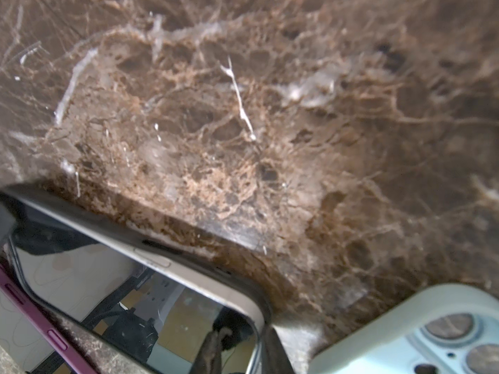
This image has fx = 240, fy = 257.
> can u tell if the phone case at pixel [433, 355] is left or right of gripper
right
